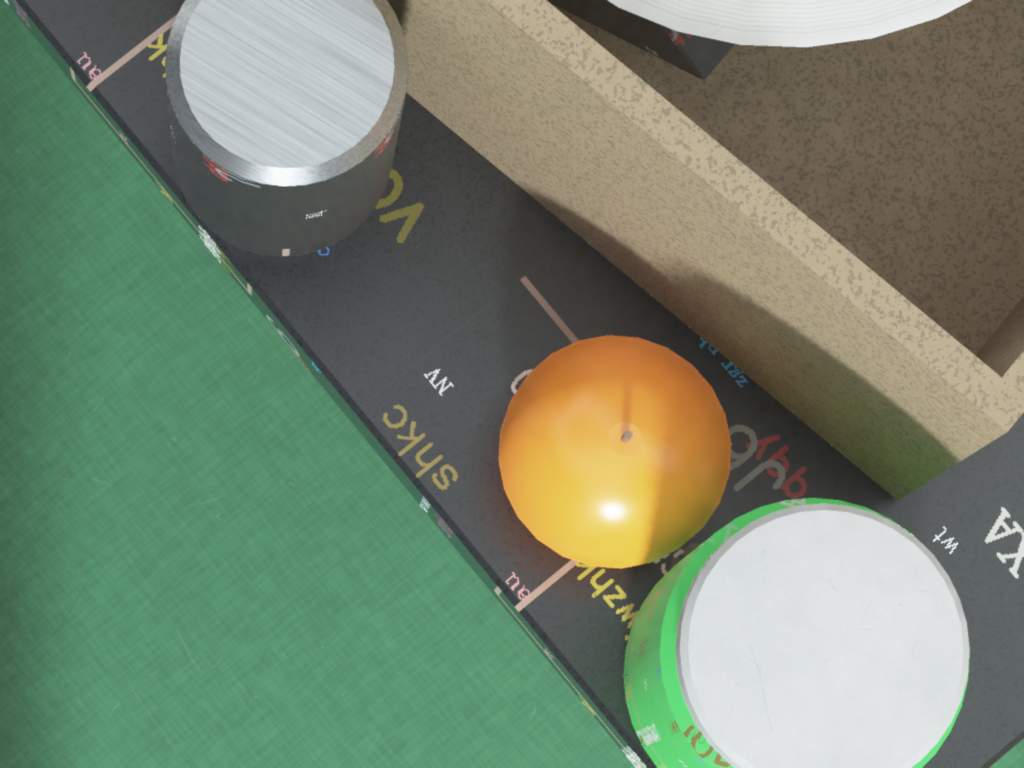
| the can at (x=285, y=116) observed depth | 105cm |
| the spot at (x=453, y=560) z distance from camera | 195cm |
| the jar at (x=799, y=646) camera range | 103cm |
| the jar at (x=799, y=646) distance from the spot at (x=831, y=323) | 9cm |
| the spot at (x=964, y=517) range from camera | 117cm |
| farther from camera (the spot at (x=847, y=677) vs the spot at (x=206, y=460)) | The spot at (x=206, y=460) |
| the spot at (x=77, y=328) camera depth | 196cm |
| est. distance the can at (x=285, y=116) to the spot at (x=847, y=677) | 21cm |
